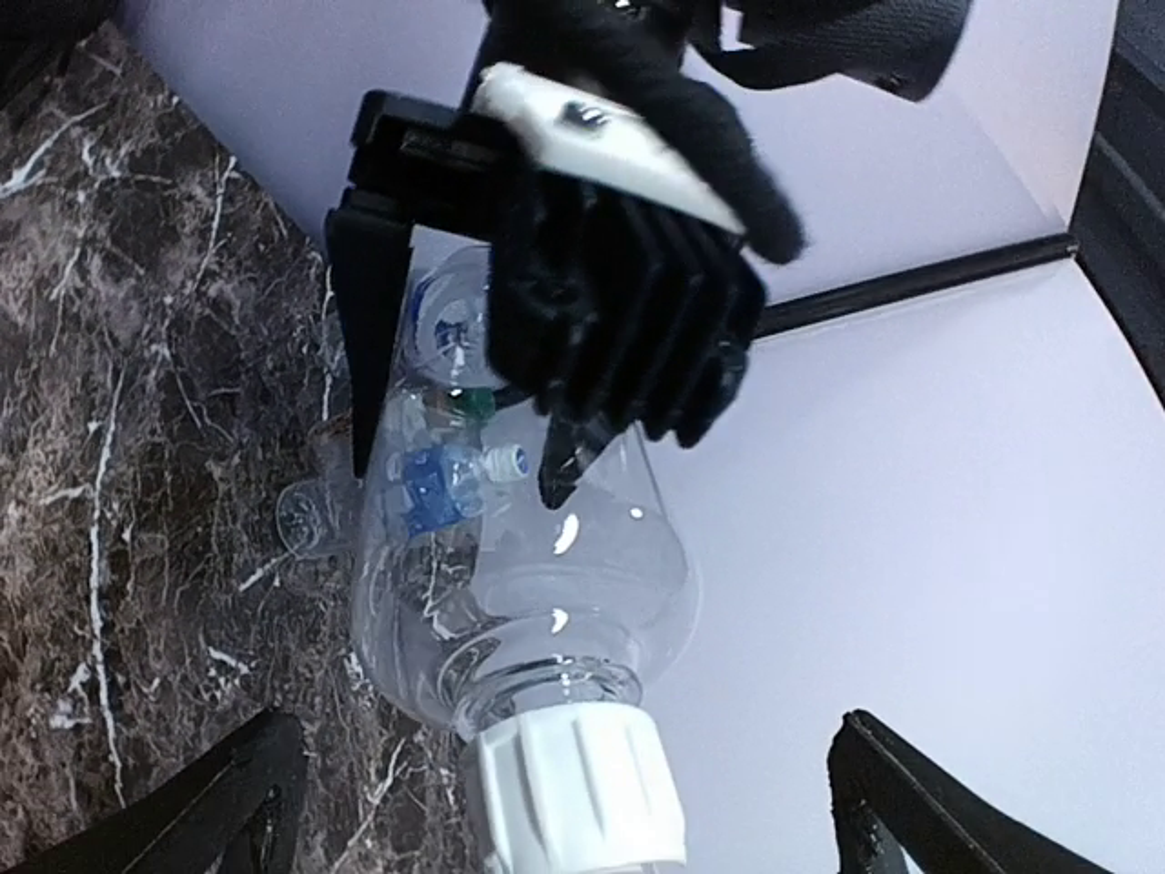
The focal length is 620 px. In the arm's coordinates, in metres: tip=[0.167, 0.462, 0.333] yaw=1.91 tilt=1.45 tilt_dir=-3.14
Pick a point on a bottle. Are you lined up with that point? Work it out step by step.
Bottle: pixel (516, 627)
Going straight down, the gripper lands: left of the picture
Error right in the picture ≈ -0.023 m, ignoring height (the point only appears right of the landing spot because of the viewpoint)
Error up in the picture ≈ 0.013 m
Picture right, in the arm's axes = (cos(yaw), sin(yaw)) = (cos(1.91), sin(1.91)) = (-0.333, 0.943)
Picture up, in the arm's axes = (-sin(yaw), cos(yaw)) = (-0.943, -0.333)
Move = error right × picture right + error up × picture up = -0.023 × (-0.333, 0.943) + 0.013 × (-0.943, -0.333) = (-0.005, -0.026) m
Target = tip + move = (0.167, 0.462) + (-0.005, -0.026) = (0.162, 0.436) m
Distance to move = √((-0.005)² + (-0.026)²) = 0.026 m
Lined up (within 0.02 m)? 0.026 ≥ 0.02, so no
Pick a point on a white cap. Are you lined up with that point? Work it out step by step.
White cap: pixel (568, 782)
Going straight down, the gripper lands: left of the picture
Error right in the picture ≈ -0.021 m, ignoring height (the point only appears right of the landing spot because of the viewpoint)
Error up in the picture ≈ -0.009 m
Picture right, in the arm's axes = (cos(yaw), sin(yaw)) = (cos(1.91), sin(1.91)) = (-0.333, 0.943)
Picture up, in the arm's axes = (-sin(yaw), cos(yaw)) = (-0.943, -0.333)
Move = error right × picture right + error up × picture up = -0.021 × (-0.333, 0.943) + (-0.009) × (-0.943, -0.333) = (0.015, -0.017) m
Target = tip + move = (0.167, 0.462) + (0.015, -0.017) = (0.182, 0.445) m
Distance to move = √(0.015² + (-0.017)²) = 0.023 m
Lined up (within 0.02 m)? 0.023 ≥ 0.02, so no
